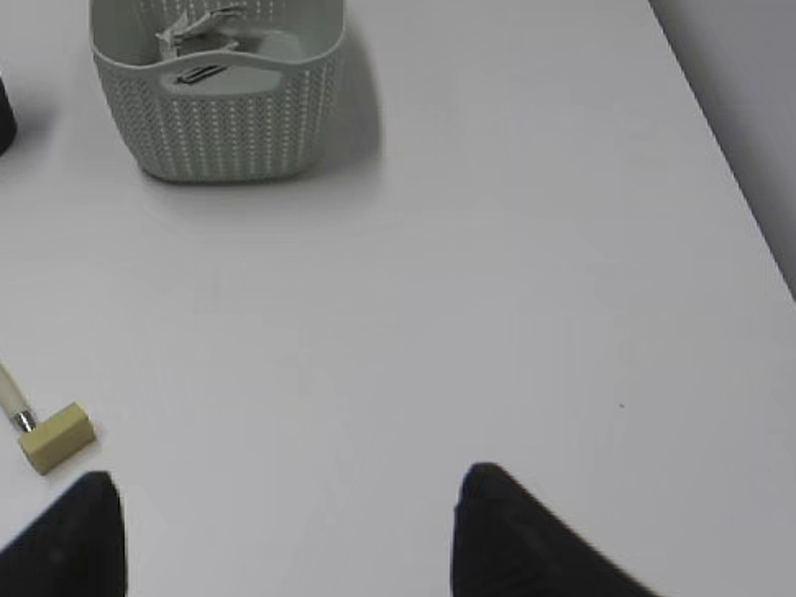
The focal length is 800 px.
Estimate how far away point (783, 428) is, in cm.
39.6
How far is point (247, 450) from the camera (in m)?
0.387
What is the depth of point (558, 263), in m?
0.463
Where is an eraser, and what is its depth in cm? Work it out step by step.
Pixel: (56, 437)
Opposite edges: (28, 458), (88, 417)
Apparent span = √((88 - 28)² + (458 - 417)²) = 73 px
Actual span ≈ 3.1 cm
Distance from the camera = focal length · actual span / apparent span = 800 · 3.1 / 73 = 34.0 cm
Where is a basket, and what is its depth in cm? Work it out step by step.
Pixel: (219, 99)
Opposite edges: (104, 92), (335, 92)
Apparent span = 335 - 104 = 231 px
Actual span ≈ 13.0 cm
Distance from the camera = focal length · actual span / apparent span = 800 · 13.0 / 231 = 45.0 cm
